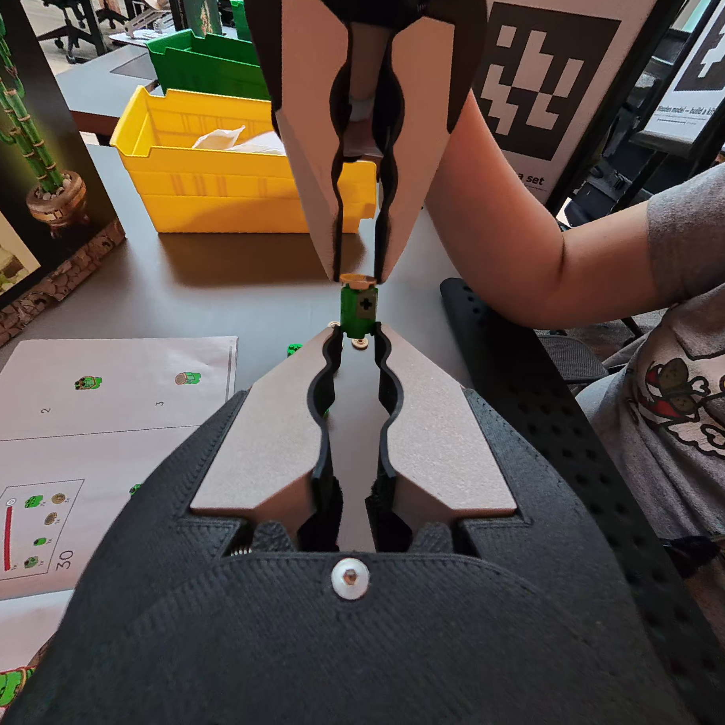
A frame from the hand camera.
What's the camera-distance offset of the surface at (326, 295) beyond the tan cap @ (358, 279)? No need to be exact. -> roughly 249 mm
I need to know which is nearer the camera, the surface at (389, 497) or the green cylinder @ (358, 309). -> the surface at (389, 497)
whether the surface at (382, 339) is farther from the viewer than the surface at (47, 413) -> no
